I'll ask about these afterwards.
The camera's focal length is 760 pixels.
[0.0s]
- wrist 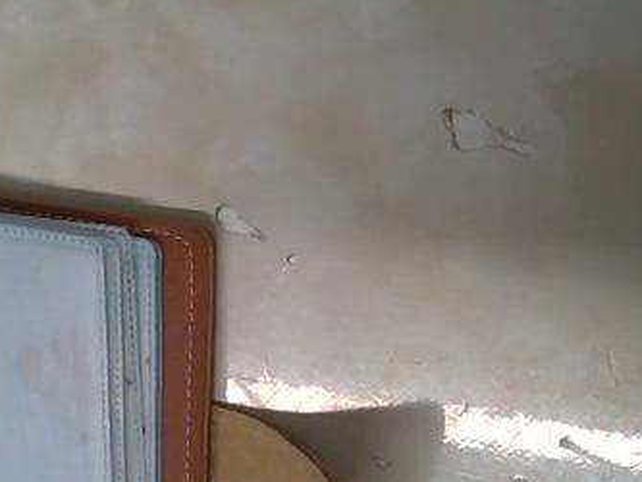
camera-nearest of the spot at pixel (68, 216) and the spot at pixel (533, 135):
the spot at pixel (533, 135)
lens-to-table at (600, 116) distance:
131 mm
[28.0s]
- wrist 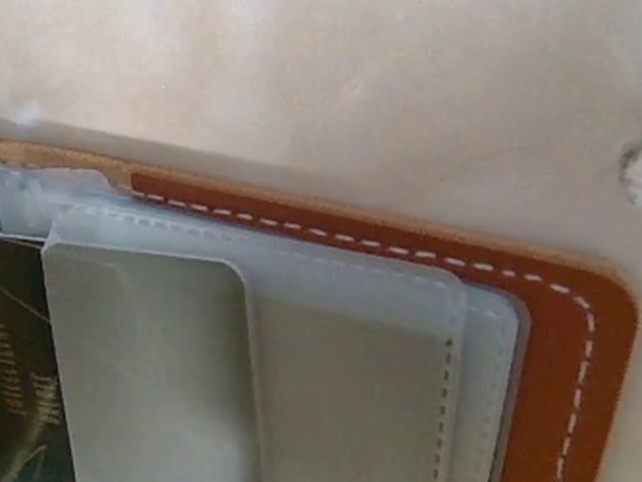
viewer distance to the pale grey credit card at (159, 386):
92 mm
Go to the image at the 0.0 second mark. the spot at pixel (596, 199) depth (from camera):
133 mm
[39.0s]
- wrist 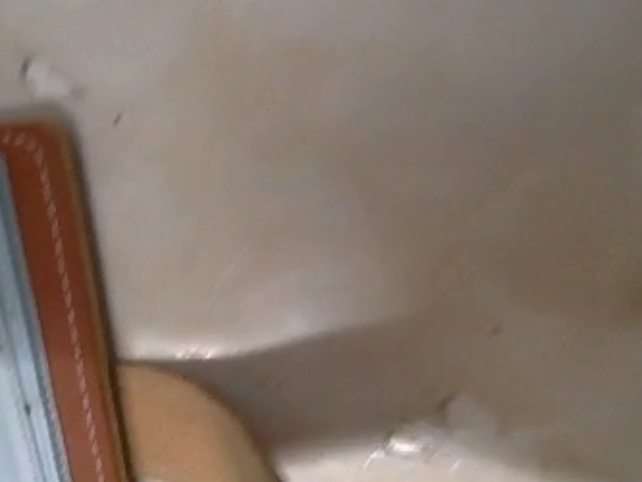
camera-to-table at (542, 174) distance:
97 mm
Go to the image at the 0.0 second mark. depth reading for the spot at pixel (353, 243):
150 mm
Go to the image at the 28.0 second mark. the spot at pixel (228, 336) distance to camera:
86 mm
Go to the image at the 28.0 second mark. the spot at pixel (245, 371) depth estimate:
87 mm
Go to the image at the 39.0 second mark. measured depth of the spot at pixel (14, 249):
121 mm
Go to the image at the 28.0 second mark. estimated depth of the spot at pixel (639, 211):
71 mm
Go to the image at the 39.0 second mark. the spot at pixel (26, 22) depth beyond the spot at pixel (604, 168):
22 mm
